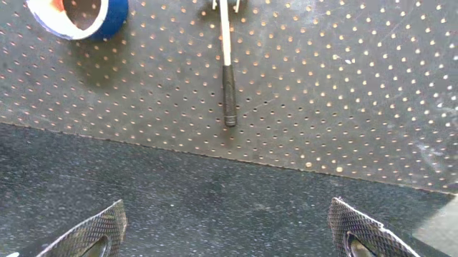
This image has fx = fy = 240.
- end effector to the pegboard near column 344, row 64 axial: 26 centimeters.
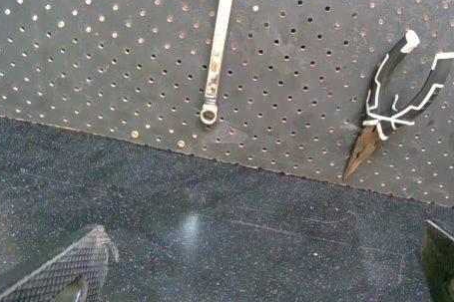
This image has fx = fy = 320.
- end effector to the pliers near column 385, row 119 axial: 22 centimeters.
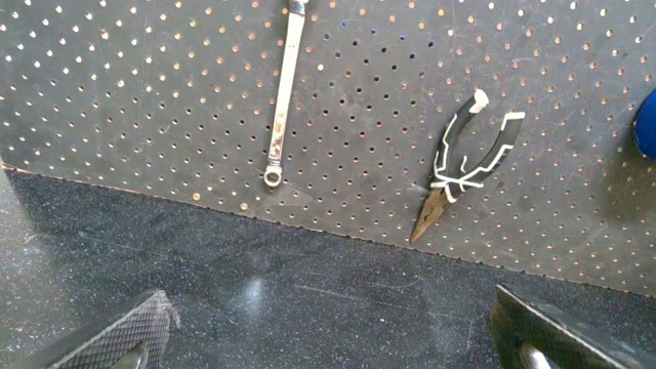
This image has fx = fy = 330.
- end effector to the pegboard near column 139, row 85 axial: 24 centimeters.
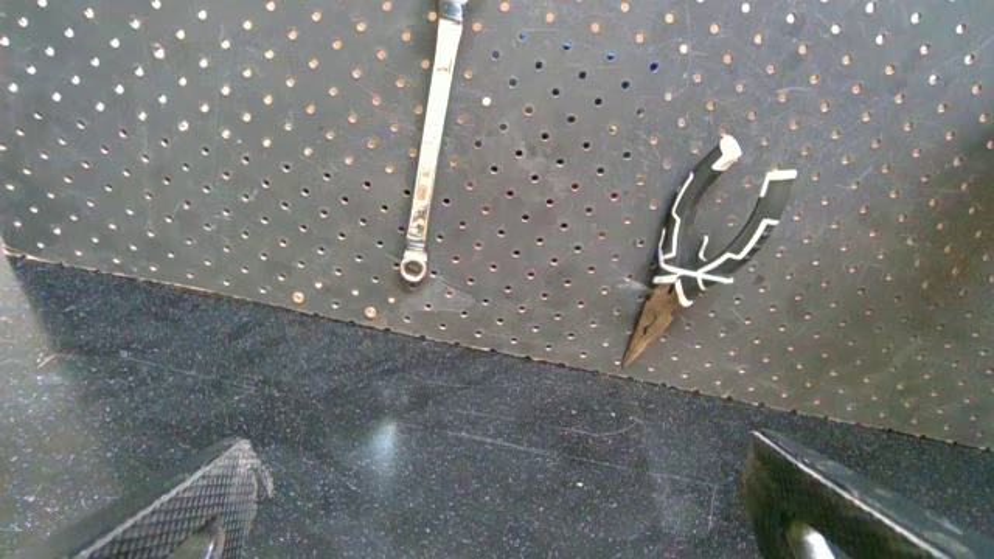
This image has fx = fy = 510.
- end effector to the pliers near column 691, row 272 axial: 22 centimeters.
